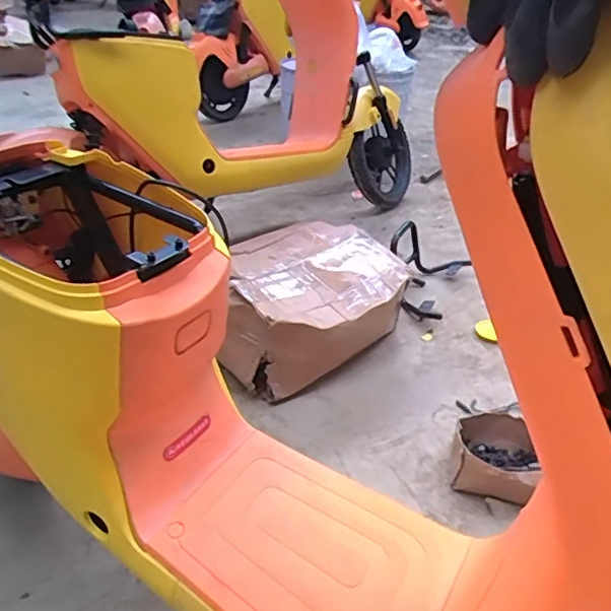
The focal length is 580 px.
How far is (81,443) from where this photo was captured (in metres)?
0.643

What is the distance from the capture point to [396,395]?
4.112 ft

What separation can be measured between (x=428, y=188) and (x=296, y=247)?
804 mm

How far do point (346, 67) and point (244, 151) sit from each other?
1.203ft

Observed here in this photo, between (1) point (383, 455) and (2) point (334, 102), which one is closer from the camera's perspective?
(1) point (383, 455)

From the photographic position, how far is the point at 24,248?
2.526 feet

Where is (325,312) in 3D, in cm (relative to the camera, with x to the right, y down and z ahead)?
(4.1, 1.4, 118.9)

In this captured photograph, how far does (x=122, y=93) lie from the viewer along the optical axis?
4.176 feet

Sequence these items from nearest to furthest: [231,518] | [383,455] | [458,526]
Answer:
1. [231,518]
2. [458,526]
3. [383,455]

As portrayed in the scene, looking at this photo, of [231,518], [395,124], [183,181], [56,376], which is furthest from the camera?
[395,124]

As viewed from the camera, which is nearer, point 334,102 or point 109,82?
point 109,82

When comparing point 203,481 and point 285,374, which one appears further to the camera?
point 285,374

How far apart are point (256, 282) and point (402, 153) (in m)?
0.845

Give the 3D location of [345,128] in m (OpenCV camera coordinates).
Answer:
(0.110, -0.485, 1.590)

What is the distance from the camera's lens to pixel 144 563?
0.684 meters

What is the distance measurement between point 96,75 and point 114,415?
2.806ft

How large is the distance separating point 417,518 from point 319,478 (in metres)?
0.139

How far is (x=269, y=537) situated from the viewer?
0.702 metres

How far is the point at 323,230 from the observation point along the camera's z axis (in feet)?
4.553

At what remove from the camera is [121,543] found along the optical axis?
0.691m

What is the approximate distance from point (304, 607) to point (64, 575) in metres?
0.441

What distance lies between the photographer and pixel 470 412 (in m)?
1.230

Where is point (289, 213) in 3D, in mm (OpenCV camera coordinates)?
(-48, -283, 1788)
